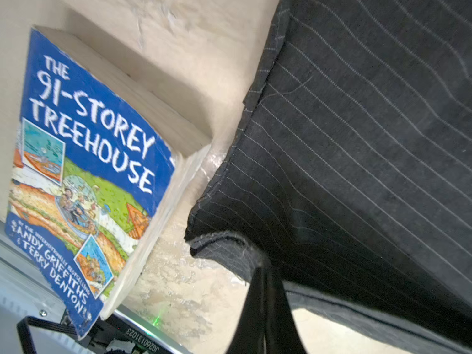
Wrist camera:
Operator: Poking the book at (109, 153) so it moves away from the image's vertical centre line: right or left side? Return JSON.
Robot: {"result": "right"}
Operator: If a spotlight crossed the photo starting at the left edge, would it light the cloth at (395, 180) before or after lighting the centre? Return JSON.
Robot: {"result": "after"}
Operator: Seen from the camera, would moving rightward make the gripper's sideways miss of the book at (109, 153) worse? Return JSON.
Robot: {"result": "yes"}
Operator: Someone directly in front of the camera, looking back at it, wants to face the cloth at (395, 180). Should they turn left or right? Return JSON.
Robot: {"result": "left"}
